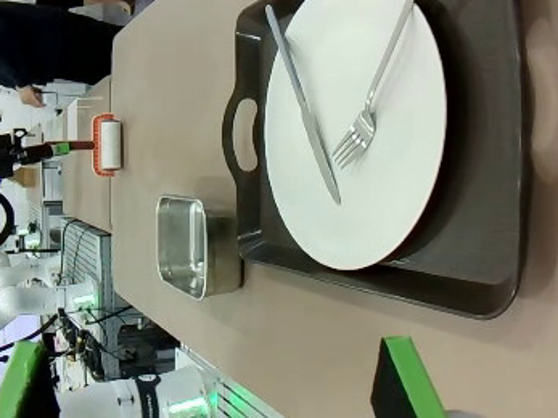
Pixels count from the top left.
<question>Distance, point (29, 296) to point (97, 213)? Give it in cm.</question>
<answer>around 44.5 cm</answer>
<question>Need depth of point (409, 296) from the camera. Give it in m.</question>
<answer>around 0.433 m</answer>
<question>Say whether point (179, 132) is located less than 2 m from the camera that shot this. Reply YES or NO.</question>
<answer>YES</answer>
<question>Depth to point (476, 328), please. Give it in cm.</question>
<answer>around 40.6 cm</answer>
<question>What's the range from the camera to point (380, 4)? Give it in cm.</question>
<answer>around 45.5 cm</answer>
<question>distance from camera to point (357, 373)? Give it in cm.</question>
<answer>around 52.8 cm</answer>
